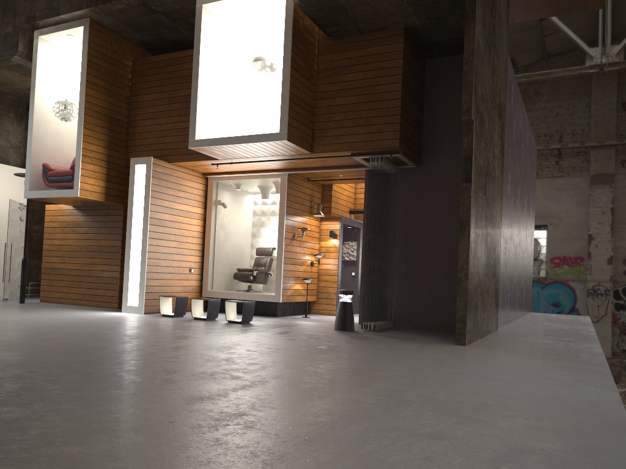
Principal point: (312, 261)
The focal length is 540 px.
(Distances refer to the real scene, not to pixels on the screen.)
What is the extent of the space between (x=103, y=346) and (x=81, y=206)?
23.3 feet

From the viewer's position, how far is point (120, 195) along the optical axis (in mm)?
11427

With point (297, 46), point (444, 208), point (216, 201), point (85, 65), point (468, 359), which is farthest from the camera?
point (216, 201)

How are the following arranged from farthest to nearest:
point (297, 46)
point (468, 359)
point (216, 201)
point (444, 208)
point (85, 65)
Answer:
1. point (216, 201)
2. point (85, 65)
3. point (444, 208)
4. point (297, 46)
5. point (468, 359)

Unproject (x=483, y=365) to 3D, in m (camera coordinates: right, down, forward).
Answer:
(1.86, 1.13, 5.88)

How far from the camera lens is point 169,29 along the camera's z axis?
10928 millimetres

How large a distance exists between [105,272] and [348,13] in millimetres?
7215

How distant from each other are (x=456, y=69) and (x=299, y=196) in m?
4.06

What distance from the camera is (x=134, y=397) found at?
3674 millimetres

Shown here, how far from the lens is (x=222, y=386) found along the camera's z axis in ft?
13.6

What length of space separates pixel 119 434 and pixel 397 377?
9.03 ft

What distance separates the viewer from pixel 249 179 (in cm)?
1173

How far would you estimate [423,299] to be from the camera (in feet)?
32.8

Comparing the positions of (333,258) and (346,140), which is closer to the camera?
(346,140)

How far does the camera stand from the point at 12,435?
2.73 m

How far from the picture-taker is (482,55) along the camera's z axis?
324 inches

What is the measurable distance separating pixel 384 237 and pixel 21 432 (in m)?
7.33

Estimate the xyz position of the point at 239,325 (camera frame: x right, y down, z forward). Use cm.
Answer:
(-124, 108, 909)

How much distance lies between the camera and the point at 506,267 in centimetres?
1207

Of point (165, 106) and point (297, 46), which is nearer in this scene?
point (297, 46)

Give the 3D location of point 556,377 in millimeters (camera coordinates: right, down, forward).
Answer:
(2402, 1141, 5339)

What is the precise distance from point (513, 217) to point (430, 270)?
4.30 meters

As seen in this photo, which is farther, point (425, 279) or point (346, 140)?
point (425, 279)
